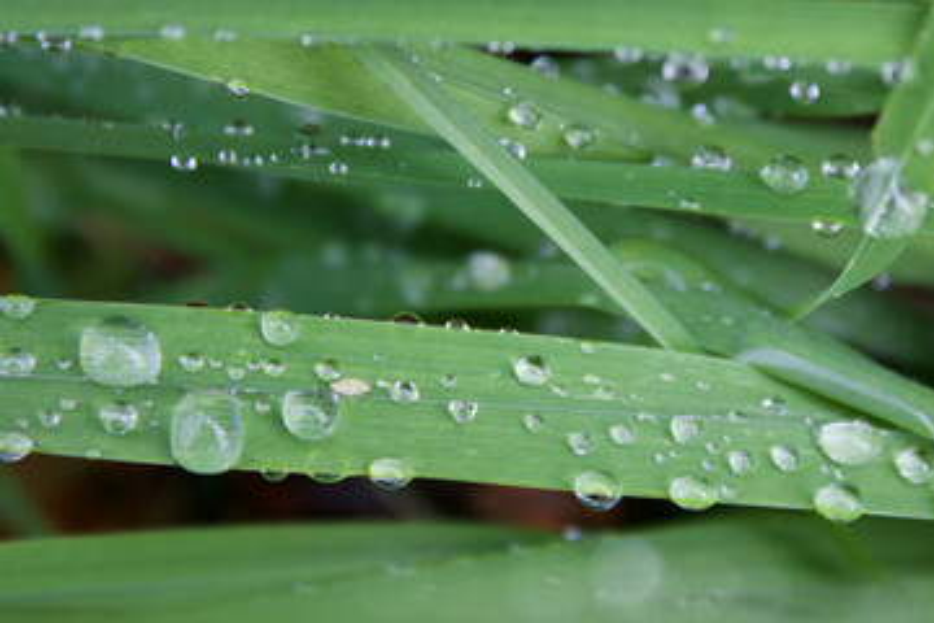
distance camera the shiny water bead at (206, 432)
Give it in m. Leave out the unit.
0.071
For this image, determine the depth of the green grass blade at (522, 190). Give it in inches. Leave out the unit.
2.8
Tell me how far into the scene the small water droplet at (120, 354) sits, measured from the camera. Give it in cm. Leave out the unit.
7.1
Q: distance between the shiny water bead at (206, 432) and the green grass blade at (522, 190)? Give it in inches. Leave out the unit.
0.8
